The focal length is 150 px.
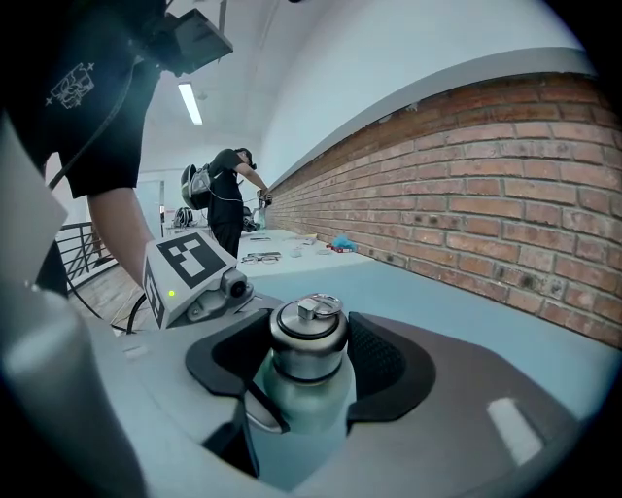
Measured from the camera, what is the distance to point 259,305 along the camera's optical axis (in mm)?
155

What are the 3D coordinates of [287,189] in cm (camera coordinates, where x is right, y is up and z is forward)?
(-31.2, 75.3, 185.2)

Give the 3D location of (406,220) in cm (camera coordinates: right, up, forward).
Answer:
(37.5, 10.1, 51.1)

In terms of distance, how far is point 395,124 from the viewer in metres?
0.47

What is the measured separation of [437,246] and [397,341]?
0.53 m

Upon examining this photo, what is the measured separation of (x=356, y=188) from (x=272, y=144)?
77.88 inches

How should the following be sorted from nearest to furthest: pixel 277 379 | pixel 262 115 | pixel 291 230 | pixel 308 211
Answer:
pixel 277 379, pixel 308 211, pixel 291 230, pixel 262 115

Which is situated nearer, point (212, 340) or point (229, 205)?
point (212, 340)

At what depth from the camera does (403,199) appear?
1.680 ft

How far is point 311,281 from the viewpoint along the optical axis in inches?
17.42

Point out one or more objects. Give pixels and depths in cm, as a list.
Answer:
- silver lid [308, 332]: 7.3 cm

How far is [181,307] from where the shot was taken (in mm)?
88

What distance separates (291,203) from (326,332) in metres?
1.79

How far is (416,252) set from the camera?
0.48 meters

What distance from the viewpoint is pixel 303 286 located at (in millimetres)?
408

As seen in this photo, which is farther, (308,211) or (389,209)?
(308,211)

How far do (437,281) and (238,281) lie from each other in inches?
23.02

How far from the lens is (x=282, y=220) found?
2.14 meters
